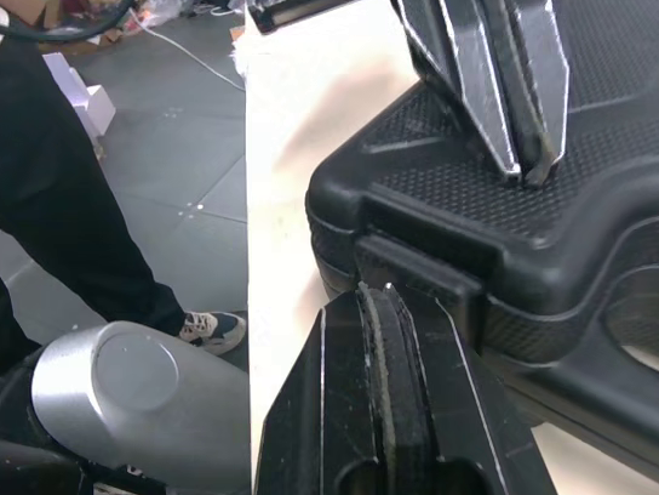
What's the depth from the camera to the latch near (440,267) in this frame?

about 9.4 centimeters

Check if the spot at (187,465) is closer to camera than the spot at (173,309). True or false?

true

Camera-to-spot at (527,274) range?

about 8.0 centimeters

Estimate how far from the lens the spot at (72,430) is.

about 29.8 centimeters

